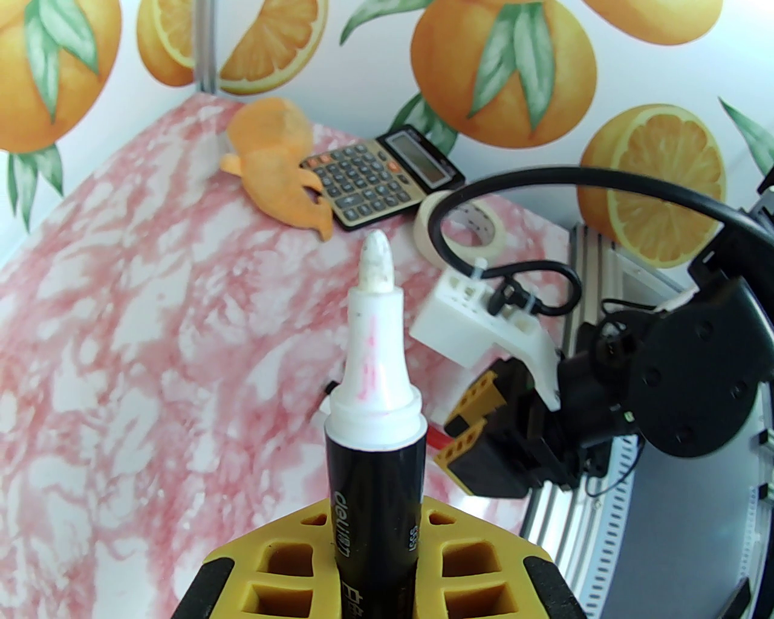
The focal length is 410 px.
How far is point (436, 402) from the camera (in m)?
0.392
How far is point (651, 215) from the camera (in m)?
0.529
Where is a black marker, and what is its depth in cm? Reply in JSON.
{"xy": [375, 424], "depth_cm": 5.3}
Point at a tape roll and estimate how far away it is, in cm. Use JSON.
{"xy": [487, 228], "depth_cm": 50.6}
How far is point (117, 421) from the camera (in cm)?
31.5
